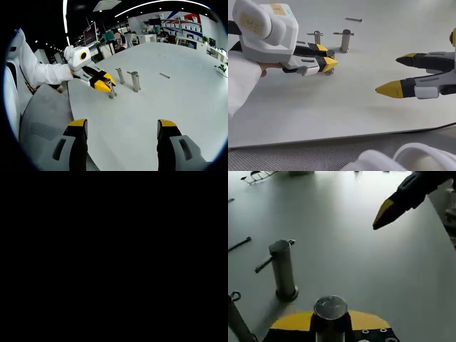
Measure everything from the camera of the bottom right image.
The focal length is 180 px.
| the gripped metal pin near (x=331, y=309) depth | 10 centimeters |
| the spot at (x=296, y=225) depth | 32 centimeters |
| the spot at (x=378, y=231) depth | 33 centimeters |
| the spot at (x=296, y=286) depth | 20 centimeters |
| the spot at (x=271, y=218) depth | 34 centimeters |
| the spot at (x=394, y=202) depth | 24 centimeters |
